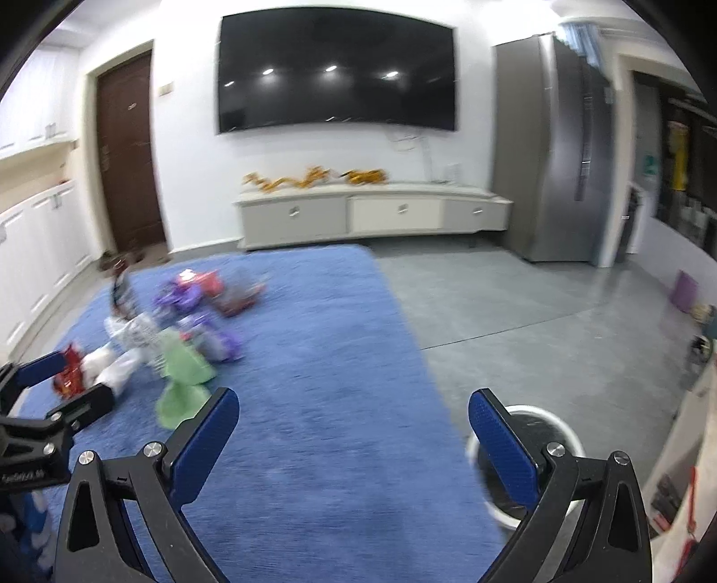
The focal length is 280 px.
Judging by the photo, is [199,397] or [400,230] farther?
[400,230]

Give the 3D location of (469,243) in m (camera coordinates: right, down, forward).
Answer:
(0.966, -0.430, 2.257)

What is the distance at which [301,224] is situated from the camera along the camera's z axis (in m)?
1.460

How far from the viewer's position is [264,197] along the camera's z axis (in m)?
1.344

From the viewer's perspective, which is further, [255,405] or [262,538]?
[255,405]

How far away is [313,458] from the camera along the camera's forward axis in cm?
16.7

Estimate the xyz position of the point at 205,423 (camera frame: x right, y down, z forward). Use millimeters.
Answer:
(-52, 43, 74)

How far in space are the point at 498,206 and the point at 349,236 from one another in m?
1.082

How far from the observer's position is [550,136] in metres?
1.202

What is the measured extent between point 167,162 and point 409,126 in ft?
5.169

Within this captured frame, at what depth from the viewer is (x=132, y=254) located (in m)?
1.710

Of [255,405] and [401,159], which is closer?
[255,405]

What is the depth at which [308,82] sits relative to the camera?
1263mm

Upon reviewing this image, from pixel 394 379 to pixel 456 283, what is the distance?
4.612 ft

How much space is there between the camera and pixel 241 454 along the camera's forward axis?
0.162 meters

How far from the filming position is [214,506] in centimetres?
12.0

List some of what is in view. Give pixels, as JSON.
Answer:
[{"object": "white bin", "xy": [565, 431]}]

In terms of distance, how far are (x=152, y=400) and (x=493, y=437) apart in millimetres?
271
